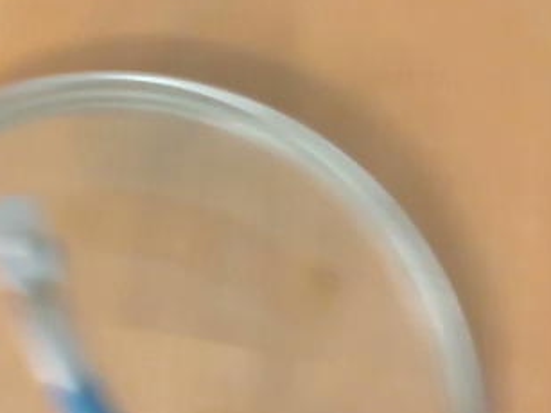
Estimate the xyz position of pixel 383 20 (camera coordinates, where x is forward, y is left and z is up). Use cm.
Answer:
(27.3, -2.7, 4.6)

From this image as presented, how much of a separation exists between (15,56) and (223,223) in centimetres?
6.5

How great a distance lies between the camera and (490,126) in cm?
26.9

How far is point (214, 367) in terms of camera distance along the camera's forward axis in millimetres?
254

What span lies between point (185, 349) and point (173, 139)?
2.02 inches

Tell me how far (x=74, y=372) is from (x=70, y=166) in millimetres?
50

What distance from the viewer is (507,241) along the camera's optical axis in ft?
0.861

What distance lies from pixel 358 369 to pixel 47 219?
3.23 inches

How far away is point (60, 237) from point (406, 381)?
8.9 centimetres

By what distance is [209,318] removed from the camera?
0.256 m

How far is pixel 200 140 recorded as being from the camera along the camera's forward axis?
265mm

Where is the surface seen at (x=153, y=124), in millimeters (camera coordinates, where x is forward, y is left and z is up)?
(265, 30, 20)

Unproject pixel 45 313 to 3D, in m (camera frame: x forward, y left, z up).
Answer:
(0.256, 0.054, -0.025)

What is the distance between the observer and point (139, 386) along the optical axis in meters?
0.253

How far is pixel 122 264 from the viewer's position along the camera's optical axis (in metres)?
0.258

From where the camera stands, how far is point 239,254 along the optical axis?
25.8 centimetres

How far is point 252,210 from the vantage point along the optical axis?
0.856 feet

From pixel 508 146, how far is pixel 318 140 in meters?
0.047
